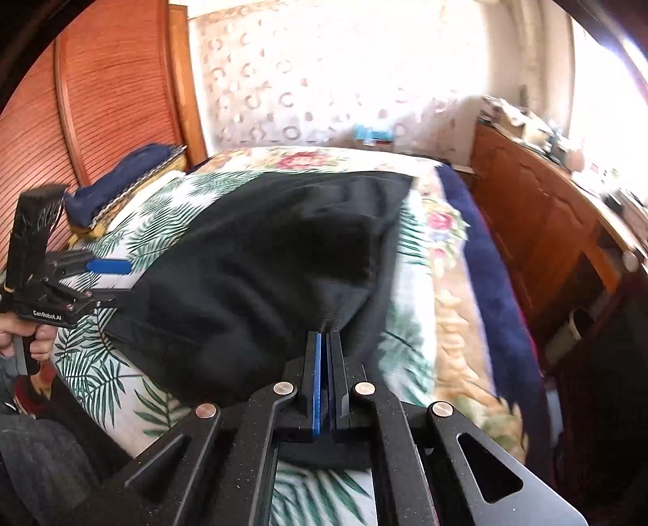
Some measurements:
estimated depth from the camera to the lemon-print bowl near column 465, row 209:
No lemon-print bowl in view.
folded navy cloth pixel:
column 122, row 182
